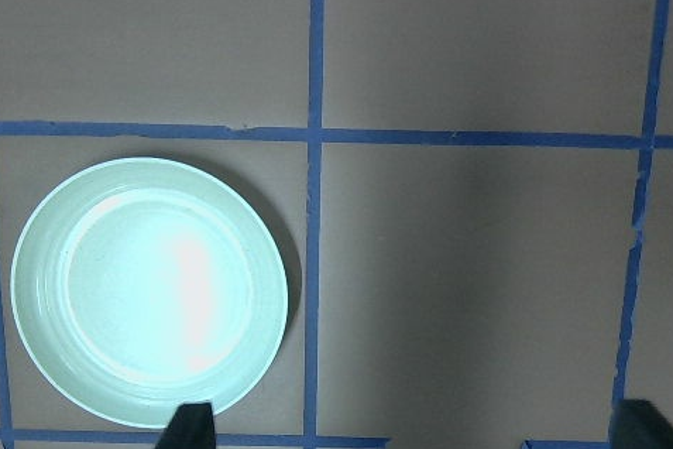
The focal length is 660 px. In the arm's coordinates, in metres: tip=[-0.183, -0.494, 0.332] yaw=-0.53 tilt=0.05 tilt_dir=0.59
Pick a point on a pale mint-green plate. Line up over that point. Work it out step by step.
Pale mint-green plate: at (150, 280)
Going straight down, the gripper lands at: (381, 238)
Offset right in the image ≈ -0.172 m
Offset up in the image ≈ -0.028 m
Image right, in the arm's axes = (cos(yaw), sin(yaw)) = (cos(-0.53), sin(-0.53)) = (0.863, -0.506)
Image up, in the arm's axes = (-sin(yaw), cos(yaw)) = (0.506, 0.863)
Move = offset right × image right + offset up × image up = -0.172 × (0.863, -0.506) + (-0.028) × (0.506, 0.863) = (-0.163, 0.063) m
Target = tip + move = (-0.183, -0.494) + (-0.163, 0.063) = (-0.346, -0.431) m
Length of the move = √((-0.163)² + 0.063²) = 0.175 m
Already lined up (within 0.02 m)? 0.175 ≥ 0.02, so no
